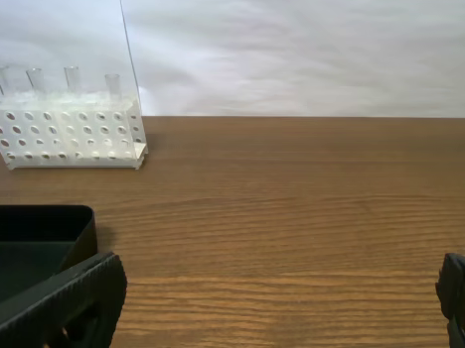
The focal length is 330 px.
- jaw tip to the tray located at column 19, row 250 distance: 346 millimeters
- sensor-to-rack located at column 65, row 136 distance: 431 millimeters
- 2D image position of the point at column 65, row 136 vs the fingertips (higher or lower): higher
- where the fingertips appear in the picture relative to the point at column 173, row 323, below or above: above
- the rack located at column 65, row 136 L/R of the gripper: left
